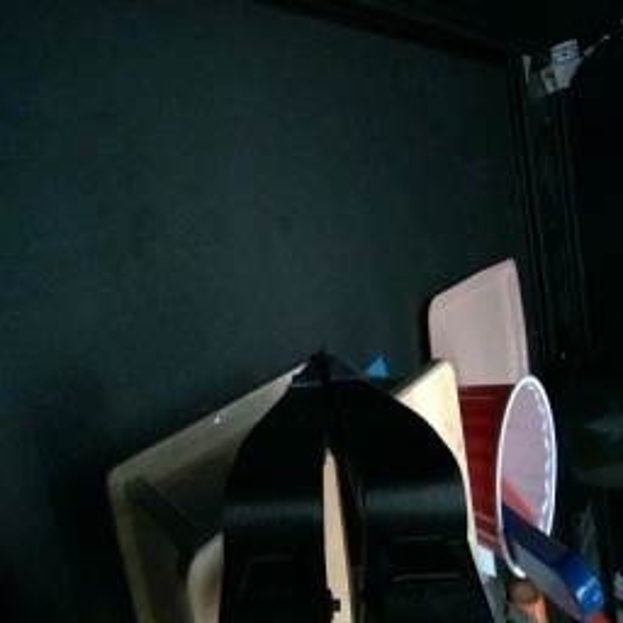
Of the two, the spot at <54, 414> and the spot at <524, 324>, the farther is the spot at <524, 324>.
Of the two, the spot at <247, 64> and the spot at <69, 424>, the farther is the spot at <247, 64>.
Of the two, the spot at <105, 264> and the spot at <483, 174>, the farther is the spot at <483, 174>.
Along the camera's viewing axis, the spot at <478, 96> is 44.5 cm out.
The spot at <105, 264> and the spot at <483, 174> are 40.9 cm apart.
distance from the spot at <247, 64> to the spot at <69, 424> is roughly 18.5 cm
